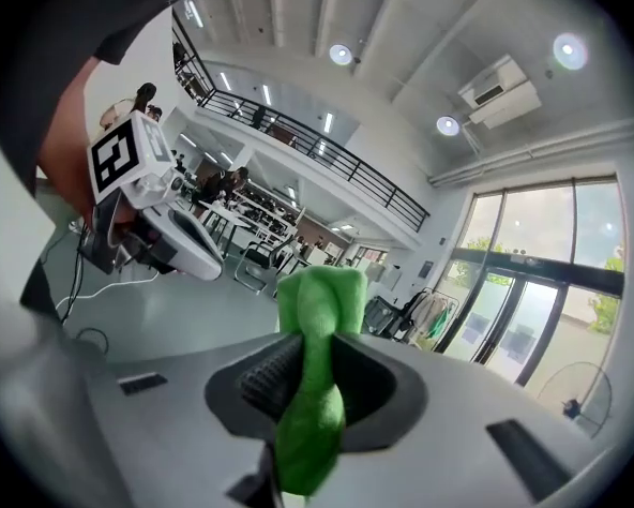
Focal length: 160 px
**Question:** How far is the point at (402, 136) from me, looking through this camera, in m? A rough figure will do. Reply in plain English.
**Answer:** Along the camera's viewing axis, the point at (402, 136) is 4.09 m out.

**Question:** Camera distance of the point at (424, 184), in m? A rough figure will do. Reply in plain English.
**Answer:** From the lens, the point at (424, 184) is about 4.42 m away.

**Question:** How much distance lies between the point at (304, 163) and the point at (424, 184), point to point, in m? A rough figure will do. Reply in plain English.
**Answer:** From the point at (304, 163) to the point at (424, 184) it is 3.88 m.

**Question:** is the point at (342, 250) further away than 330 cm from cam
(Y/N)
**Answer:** Y.

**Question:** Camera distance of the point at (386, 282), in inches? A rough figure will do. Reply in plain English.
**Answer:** From the lens, the point at (386, 282) is about 175 in away.

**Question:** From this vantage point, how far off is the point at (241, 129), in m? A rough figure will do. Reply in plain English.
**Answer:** The z-distance from the camera to the point at (241, 129) is 3.37 m.

